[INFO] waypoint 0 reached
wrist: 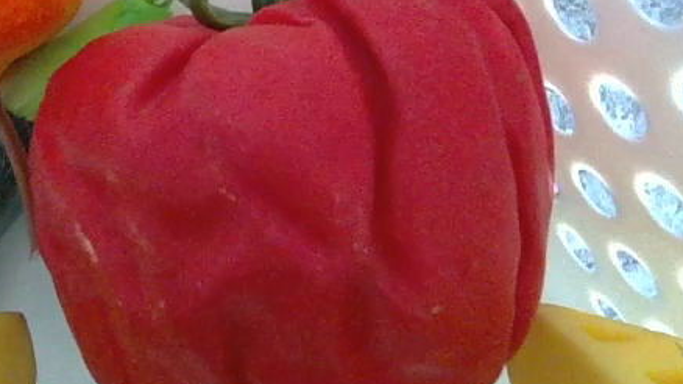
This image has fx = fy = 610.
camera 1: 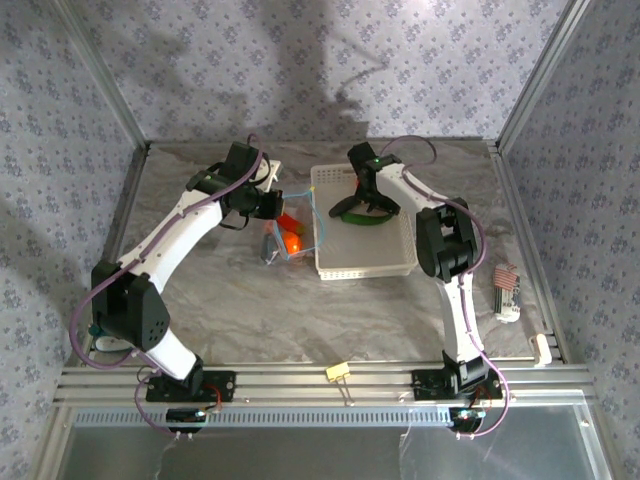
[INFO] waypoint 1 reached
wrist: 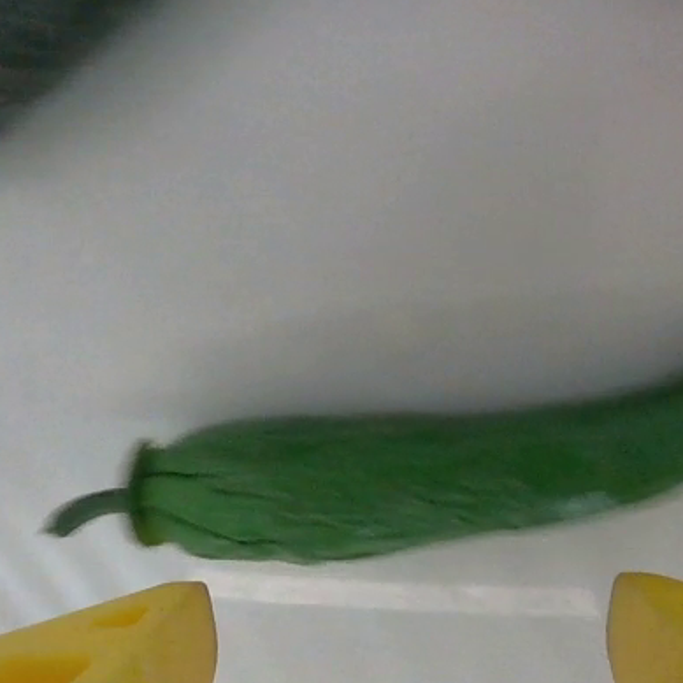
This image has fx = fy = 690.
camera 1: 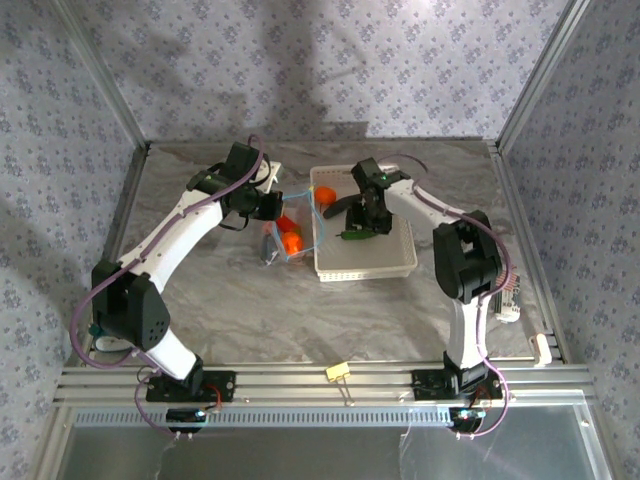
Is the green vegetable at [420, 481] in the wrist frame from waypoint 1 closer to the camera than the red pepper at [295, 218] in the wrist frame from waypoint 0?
no

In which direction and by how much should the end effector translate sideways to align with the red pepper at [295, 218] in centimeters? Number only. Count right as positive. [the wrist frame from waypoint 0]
0.2

